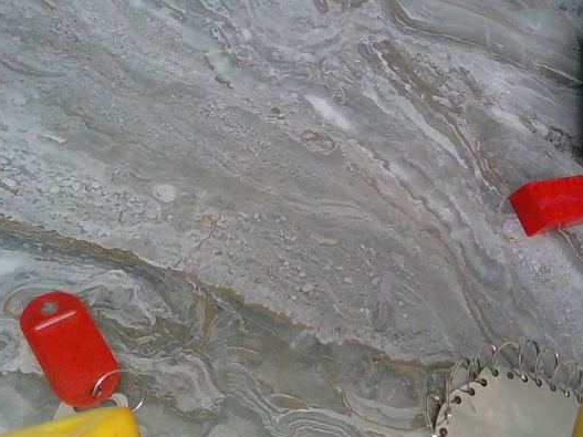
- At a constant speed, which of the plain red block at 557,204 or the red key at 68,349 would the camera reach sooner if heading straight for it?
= the red key
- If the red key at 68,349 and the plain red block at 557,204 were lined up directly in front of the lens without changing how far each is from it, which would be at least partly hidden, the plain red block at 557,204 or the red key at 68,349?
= the plain red block
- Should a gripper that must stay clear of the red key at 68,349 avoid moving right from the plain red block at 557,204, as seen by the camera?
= no
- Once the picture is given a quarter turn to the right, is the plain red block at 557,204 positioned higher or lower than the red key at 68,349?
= lower
